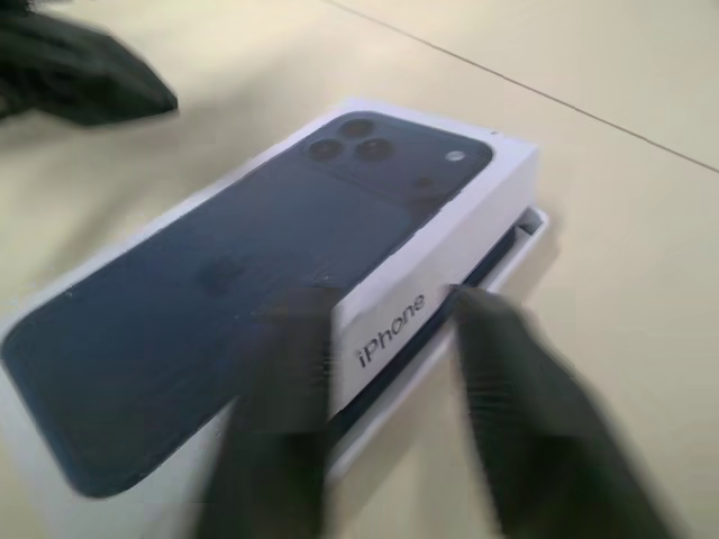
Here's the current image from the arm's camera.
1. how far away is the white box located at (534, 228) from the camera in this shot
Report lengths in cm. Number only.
16.5
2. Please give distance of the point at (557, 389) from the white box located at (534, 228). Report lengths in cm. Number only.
11.0
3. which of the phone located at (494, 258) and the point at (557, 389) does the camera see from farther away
phone located at (494, 258)
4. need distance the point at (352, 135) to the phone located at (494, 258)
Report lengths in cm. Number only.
7.2
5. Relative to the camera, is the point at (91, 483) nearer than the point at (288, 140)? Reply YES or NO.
YES
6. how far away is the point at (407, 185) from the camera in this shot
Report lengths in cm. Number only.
14.4
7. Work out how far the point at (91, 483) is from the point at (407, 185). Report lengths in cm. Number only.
11.4
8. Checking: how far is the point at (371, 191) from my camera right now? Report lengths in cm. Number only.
14.5
